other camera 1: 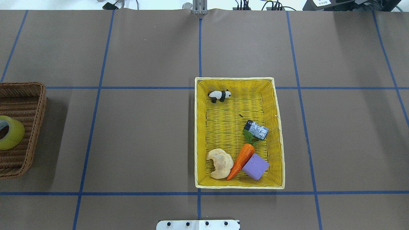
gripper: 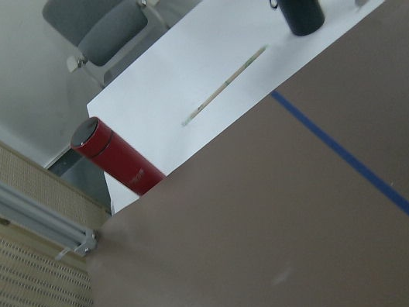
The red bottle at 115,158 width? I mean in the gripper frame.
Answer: 6.0 cm
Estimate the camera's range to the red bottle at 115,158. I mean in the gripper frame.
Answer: 55.7 cm
